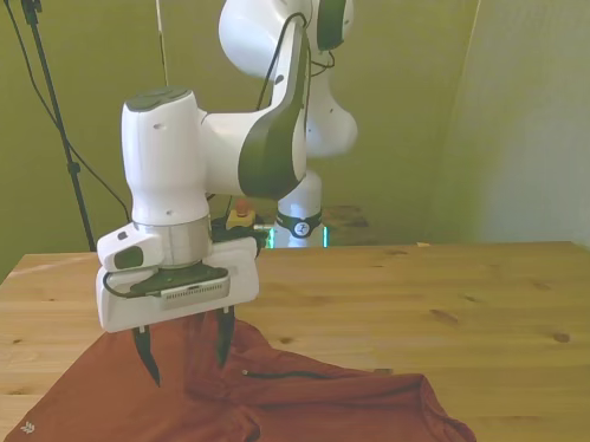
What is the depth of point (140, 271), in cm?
50.8
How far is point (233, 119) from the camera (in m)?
0.516
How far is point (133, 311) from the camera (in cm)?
53.4
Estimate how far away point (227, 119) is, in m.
0.519
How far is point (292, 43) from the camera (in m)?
0.570
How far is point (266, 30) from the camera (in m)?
0.584
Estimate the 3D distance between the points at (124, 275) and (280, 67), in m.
0.314
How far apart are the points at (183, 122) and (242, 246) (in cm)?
16.5
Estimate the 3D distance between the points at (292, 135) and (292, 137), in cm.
0.3
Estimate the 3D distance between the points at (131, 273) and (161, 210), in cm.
7.9
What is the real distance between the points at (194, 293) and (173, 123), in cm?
20.0
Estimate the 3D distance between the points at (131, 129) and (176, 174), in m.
0.061
